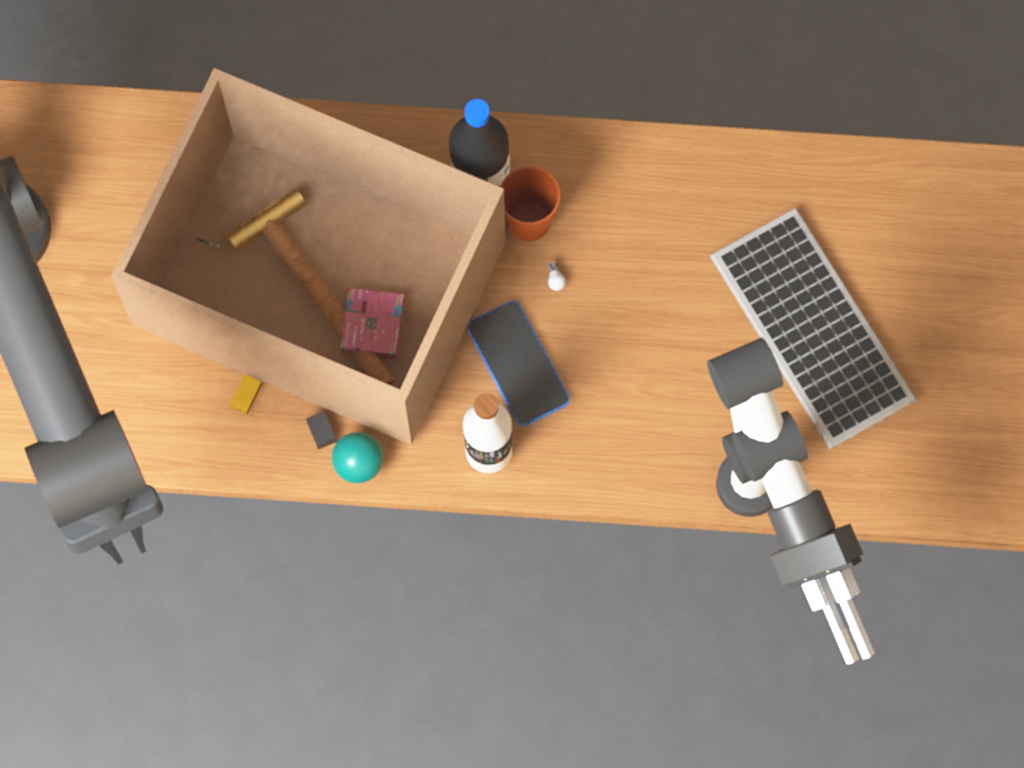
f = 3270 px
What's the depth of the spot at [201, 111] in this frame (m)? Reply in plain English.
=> 4.11 meters from the camera.
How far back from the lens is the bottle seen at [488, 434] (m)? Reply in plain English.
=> 4.06 meters, roughly.
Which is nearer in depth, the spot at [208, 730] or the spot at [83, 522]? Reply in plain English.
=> The spot at [83, 522], I think.
